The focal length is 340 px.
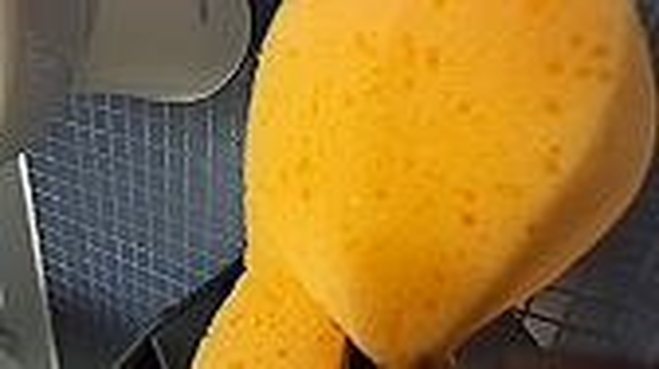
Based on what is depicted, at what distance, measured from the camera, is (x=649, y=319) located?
0.45 m

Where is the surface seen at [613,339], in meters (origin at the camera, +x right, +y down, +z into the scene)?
(0.407, 0.210, 0.470)

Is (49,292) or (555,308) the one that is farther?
(49,292)

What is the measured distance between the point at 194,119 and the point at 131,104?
16.5 centimetres

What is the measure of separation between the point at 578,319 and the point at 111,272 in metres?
0.99

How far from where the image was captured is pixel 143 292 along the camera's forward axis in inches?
33.50

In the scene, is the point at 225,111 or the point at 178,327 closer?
the point at 178,327

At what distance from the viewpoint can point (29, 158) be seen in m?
0.88

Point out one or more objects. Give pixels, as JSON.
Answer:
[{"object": "sponge", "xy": [433, 178]}]

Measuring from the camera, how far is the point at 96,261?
2.914 ft

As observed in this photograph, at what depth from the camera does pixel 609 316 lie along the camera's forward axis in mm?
471

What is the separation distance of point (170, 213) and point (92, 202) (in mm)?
250

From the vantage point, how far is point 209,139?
0.65 metres

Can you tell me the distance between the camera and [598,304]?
1.570 ft

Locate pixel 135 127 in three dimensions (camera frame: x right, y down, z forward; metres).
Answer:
(-0.385, -0.125, 0.712)

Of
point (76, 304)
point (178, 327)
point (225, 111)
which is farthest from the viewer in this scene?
point (76, 304)

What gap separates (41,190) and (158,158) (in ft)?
1.46

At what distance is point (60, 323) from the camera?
1.05 meters
